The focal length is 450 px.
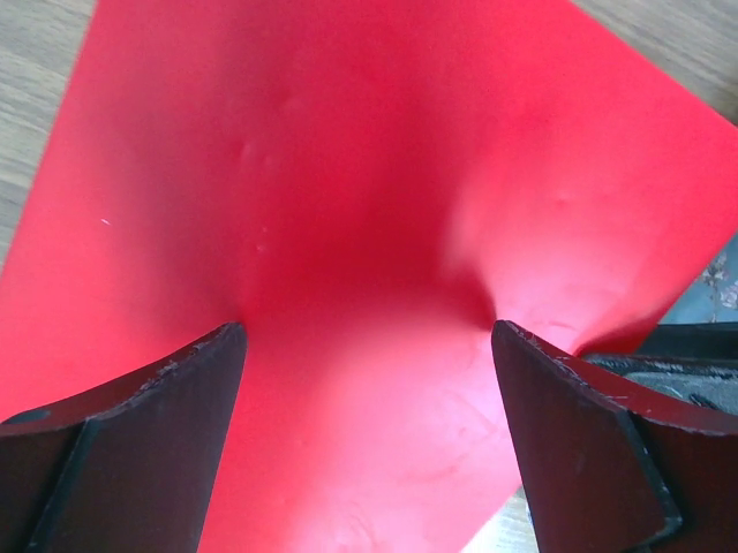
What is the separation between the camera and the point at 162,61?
0.125 meters

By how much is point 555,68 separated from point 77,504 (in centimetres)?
16.1

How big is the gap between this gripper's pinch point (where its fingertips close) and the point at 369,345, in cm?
1.2

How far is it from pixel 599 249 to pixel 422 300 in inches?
2.58

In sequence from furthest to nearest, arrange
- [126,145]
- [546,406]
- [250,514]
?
1. [250,514]
2. [126,145]
3. [546,406]

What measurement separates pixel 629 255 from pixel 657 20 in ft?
0.369

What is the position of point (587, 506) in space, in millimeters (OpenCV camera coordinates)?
(41, 43, 84)

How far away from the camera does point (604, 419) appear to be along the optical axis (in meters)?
0.078

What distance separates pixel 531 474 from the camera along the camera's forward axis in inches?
4.52

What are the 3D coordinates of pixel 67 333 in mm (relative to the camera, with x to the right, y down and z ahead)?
(-101, 19, 148)

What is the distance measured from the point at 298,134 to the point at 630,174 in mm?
111

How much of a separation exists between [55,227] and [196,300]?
0.151ft

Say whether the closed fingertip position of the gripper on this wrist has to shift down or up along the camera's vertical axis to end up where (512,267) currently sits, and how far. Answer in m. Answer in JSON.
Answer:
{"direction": "up", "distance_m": 0.021}

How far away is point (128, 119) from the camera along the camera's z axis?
0.128 meters

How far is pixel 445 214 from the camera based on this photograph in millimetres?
150

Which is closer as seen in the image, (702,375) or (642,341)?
(702,375)

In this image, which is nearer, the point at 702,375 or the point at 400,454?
the point at 702,375

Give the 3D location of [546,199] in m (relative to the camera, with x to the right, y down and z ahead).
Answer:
(0.059, -0.026, 0.153)

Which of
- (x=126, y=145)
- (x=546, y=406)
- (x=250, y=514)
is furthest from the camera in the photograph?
(x=250, y=514)

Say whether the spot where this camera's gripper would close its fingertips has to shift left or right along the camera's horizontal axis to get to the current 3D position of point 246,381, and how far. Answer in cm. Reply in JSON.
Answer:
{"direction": "left", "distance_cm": 4.3}

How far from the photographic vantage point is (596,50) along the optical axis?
14.0cm

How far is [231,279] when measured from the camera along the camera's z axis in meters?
0.148

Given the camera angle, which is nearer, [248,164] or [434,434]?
[248,164]

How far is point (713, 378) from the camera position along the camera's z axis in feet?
0.484

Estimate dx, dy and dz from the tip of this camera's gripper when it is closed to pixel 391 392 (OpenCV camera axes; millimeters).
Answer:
(9, 25, 16)

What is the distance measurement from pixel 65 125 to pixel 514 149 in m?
0.135

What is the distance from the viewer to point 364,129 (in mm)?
140
